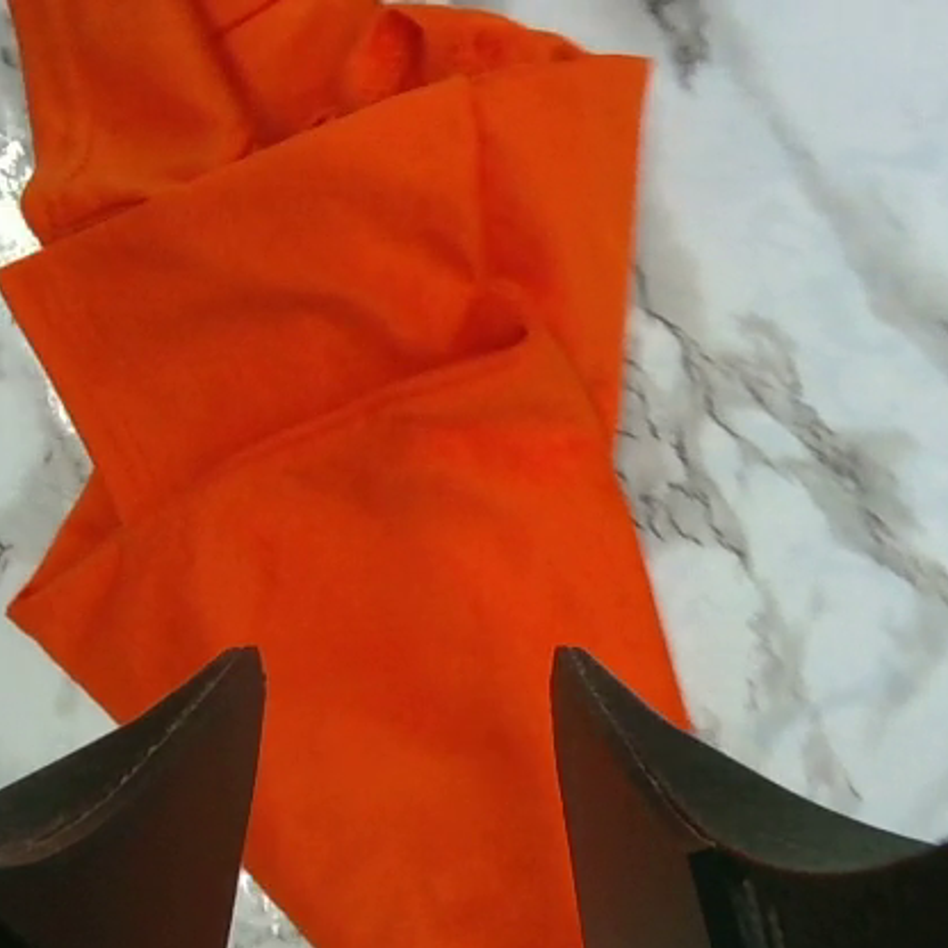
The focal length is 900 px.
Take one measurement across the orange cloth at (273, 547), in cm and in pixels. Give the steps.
Actual size ≈ 17.9 cm
Opposite edges: (49, 555), (632, 535)
Size in pixels = √((632 − 49)² + (555 − 535)²) = 583 px
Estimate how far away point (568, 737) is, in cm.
13.3
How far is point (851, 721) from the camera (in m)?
0.310
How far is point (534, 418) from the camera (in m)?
0.247
